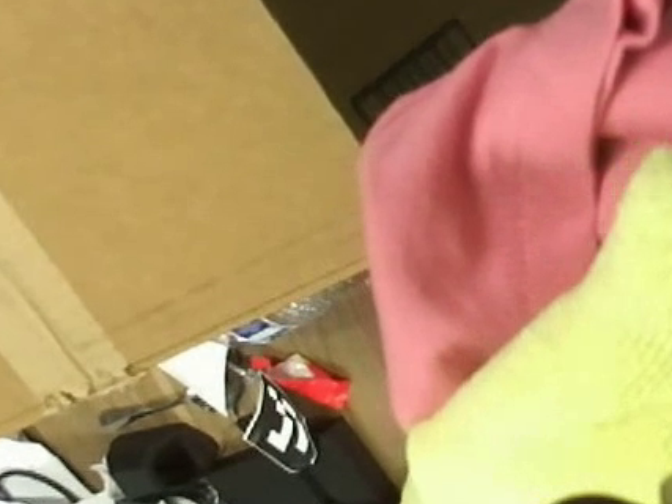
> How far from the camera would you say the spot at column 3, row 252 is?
46.9 cm
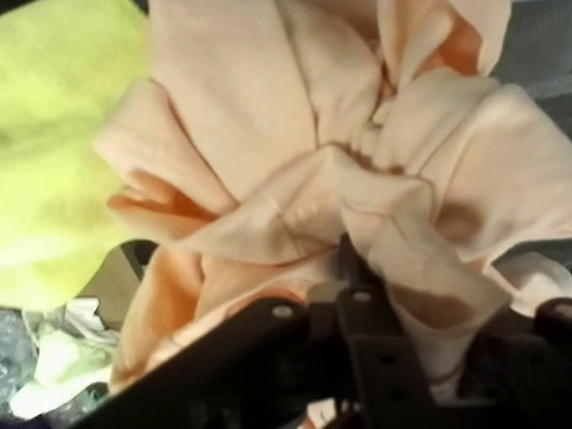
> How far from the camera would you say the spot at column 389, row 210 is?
15.2 cm
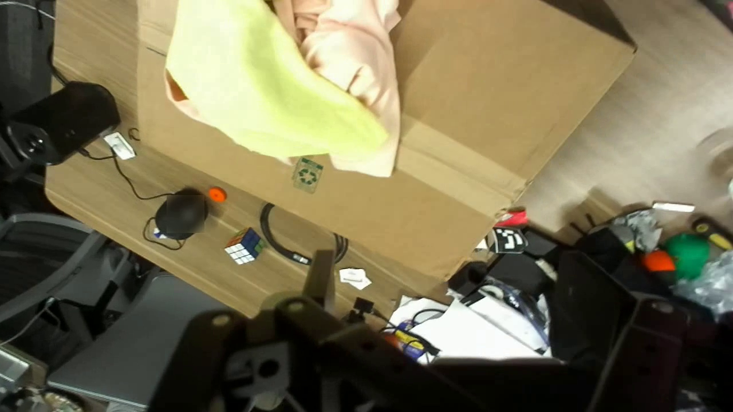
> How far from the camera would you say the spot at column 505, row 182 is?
46.5 cm
